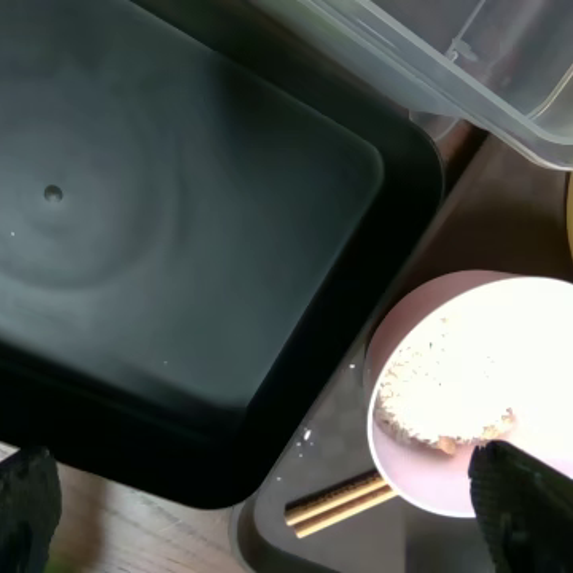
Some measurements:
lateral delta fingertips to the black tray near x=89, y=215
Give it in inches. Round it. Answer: 3in left.
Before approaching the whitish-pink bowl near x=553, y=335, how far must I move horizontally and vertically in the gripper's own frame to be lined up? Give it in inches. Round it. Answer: 5in right, 2in down.
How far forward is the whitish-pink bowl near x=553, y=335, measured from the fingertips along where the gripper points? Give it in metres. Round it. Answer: Around 0.14m.
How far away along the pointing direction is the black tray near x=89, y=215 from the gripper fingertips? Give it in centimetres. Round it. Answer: Around 14cm.
